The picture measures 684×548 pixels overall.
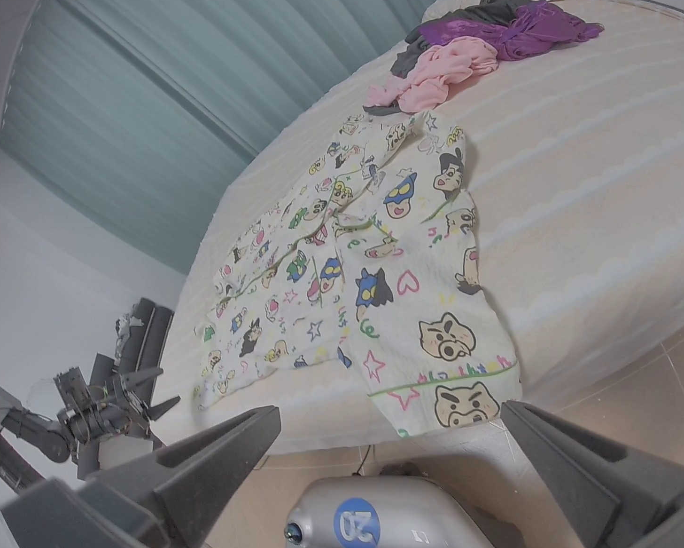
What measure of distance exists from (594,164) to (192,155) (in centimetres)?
206.9

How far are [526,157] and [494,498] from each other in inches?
24.56

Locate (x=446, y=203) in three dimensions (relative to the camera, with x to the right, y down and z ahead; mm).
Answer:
(108, -75, 234)

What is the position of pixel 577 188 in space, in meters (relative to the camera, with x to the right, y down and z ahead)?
(0.200, -0.080, 0.145)

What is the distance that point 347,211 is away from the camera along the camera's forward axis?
364 mm

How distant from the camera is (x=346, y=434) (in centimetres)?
26.4

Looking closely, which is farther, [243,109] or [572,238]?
[243,109]

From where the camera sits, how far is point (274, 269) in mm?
422

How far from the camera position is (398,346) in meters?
0.200

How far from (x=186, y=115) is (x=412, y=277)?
1914mm

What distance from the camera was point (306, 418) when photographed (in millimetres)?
260

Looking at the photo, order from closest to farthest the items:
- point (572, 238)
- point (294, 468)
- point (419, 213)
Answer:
point (572, 238)
point (419, 213)
point (294, 468)

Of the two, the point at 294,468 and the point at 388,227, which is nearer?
the point at 388,227

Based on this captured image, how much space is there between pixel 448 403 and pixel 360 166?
0.370 meters

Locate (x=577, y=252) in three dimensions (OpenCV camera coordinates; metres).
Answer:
(0.173, -0.019, 0.129)

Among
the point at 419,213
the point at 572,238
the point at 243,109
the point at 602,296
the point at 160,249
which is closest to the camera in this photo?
the point at 602,296

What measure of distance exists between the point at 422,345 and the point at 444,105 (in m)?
0.398

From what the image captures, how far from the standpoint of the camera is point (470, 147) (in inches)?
10.19

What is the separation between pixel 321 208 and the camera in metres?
0.406

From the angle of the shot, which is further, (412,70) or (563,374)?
(412,70)

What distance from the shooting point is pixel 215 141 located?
1508mm

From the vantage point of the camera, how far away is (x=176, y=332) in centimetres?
80.0

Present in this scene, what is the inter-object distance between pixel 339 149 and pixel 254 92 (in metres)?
1.309
